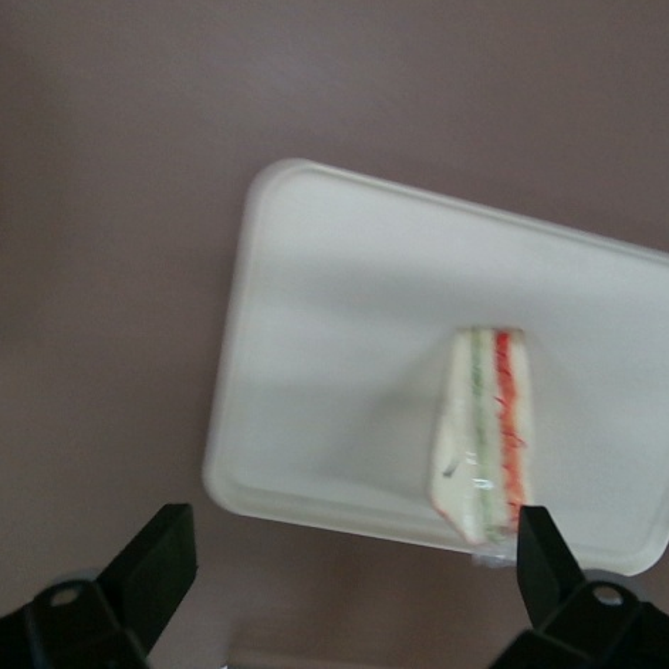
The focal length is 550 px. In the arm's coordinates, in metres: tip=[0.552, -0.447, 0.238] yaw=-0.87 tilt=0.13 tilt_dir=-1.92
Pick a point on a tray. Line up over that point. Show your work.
Tray: at (341, 344)
Going straight down, the gripper lands at: (361, 320)
Error right in the image: about -0.014 m
Error up in the image: about -0.017 m
Image right, in the arm's axes = (cos(yaw), sin(yaw)) = (cos(-0.87), sin(-0.87)) = (0.645, -0.764)
Image up, in the arm's axes = (-sin(yaw), cos(yaw)) = (0.764, 0.645)
Move = error right * image right + error up * image up = -0.014 * (0.645, -0.764) + (-0.017) * (0.764, 0.645) = (-0.022, 0.000) m
New position = tip + move = (0.552, -0.447) + (-0.022, 0.000) = (0.530, -0.447) m
Length of the move = sqrt((-0.022)^2 + 0.000^2) = 0.022 m
Lined up already (within 0.02 m)? 0.022 >= 0.02, so no
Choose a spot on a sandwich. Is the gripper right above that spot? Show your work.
Sandwich: at (485, 428)
Going straight down, the gripper lands at: (361, 320)
Error right in the image: about 0.077 m
Error up in the image: about -0.059 m
Image right, in the arm's axes = (cos(yaw), sin(yaw)) = (cos(-0.87), sin(-0.87)) = (0.645, -0.764)
Image up, in the arm's axes = (-sin(yaw), cos(yaw)) = (0.764, 0.645)
Move = error right * image right + error up * image up = 0.077 * (0.645, -0.764) + (-0.059) * (0.764, 0.645) = (0.005, -0.097) m
New position = tip + move = (0.552, -0.447) + (0.005, -0.097) = (0.557, -0.544) m
Length of the move = sqrt(0.005^2 + (-0.097)^2) = 0.097 m
Lined up (within 0.02 m)? 0.097 >= 0.02, so no
